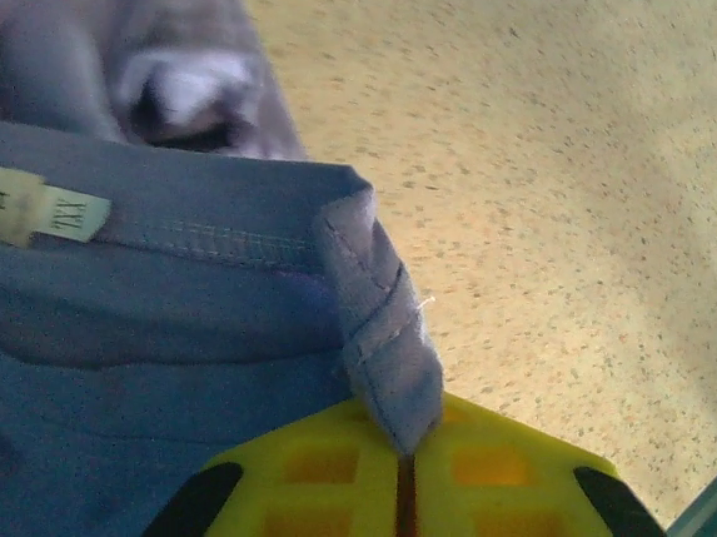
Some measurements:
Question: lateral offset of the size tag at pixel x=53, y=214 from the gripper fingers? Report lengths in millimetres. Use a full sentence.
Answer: The lateral move that lines the hand up with the size tag at pixel x=53, y=214 is 82 millimetres to the left.

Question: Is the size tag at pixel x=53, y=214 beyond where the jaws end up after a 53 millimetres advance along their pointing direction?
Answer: no

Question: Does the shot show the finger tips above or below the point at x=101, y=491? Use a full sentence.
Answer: In the shot, the finger tips are above the point at x=101, y=491.

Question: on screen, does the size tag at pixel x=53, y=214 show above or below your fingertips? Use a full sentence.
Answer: In the 2D image, the size tag at pixel x=53, y=214 is above the fingertips.

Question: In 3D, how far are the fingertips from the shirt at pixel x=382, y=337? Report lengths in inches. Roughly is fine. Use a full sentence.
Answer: The distance from the fingertips to the shirt at pixel x=382, y=337 is 1 inch.

